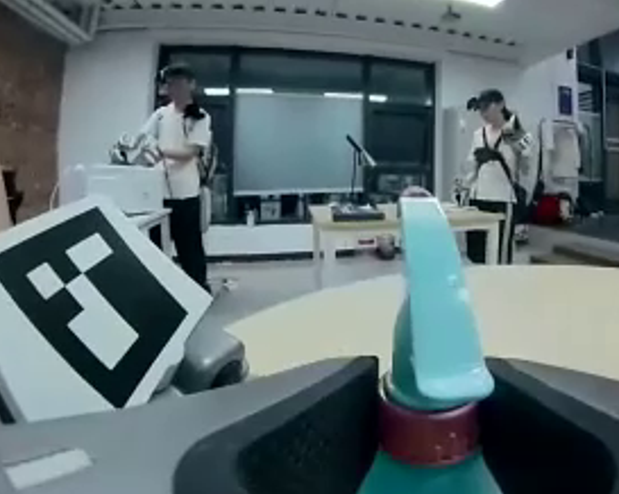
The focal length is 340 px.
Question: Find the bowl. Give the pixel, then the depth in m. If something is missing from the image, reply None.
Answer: None

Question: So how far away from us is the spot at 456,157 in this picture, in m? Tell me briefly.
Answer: Approximately 3.65 meters.

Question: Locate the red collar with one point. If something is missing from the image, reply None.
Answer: 429,429

